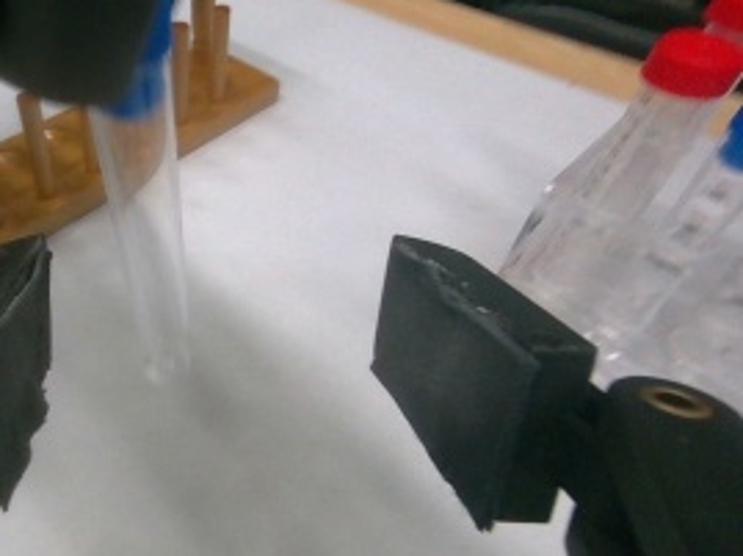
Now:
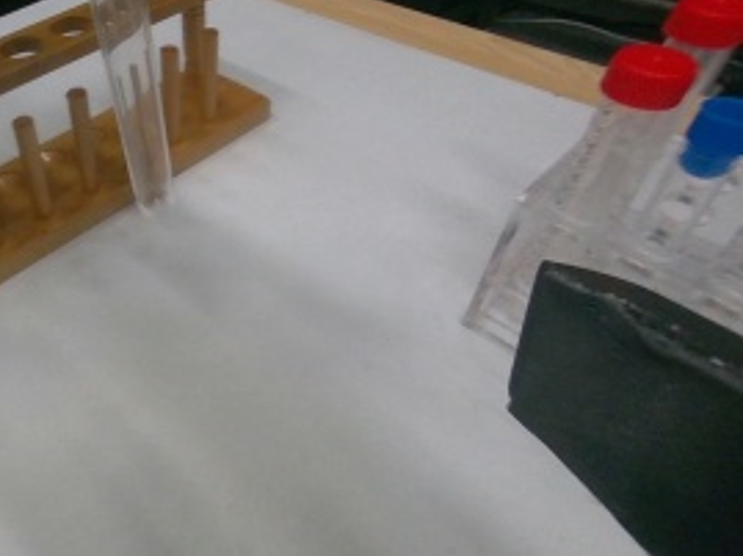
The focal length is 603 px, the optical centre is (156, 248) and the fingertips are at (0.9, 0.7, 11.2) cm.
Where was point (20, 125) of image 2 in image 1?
[25, 100]
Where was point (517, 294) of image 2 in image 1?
[533, 286]
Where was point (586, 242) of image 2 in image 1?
[610, 235]
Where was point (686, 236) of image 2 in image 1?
[719, 232]
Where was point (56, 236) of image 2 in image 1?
[59, 216]
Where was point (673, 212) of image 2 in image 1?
[705, 208]
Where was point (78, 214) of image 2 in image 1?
[82, 194]
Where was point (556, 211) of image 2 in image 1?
[582, 203]
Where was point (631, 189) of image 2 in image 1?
[659, 182]
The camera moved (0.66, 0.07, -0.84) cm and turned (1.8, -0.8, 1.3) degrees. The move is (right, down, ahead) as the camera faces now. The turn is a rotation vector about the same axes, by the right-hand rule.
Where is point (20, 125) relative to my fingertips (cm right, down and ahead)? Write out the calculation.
Match in image 1: (25, 100)
Lens distortion: small, but there's too little parallax to triangulate reliably
Depth by eye ~ 27.0 cm
Right of the camera = (x - centre x) * depth / focal length = (20 - 156) * 27.0 / 603 = -6.1 cm
Down from the camera = (y - centre y) * depth / focal length = (125 - 248) * 27.0 / 603 = -5.5 cm
From the fingertips = (right, down, depth) - fingertips = (-6.1, -5.5, 27.0) - (0.9, 0.7, 11.2) = (-7.0, -6.2, 15.8) cm
Would the fingertips close on that exact spot? no
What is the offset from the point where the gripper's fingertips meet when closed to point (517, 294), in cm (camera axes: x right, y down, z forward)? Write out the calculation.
Match in image 1: (533, 286)
Lens distortion: small
Without the rotation = (533, 286) rotated by (-1.8, 0.8, -1.3) degrees = (547, 297)
Shift in x = 547 - 517 = 30 px
Pixels from centre = 547 - 156 = 391 px
Depth = (focal length * move right - pixels from centre * move ahead) / shift = (603 * 0.66 - 391 * (-0.84)) / 30 = (397.98 - (-328.44)) / 30 = 726.42 / 30 = 24.2 cm
Right of the camera = (x - centre x) * depth / focal length = (517 - 156) * 24.2 / 603 = 14.5 cm
Down from the camera = (y - centre y) * depth / focal length = (294 - 248) * 24.2 / 603 = 1.8 cm
From the fingertips = (right, down, depth) - fingertips = (14.5, 1.8, 24.2) - (0.9, 0.7, 11.2) = (13.6, 1.1, 13.0) cm
Would the fingertips close on that exact spot? no
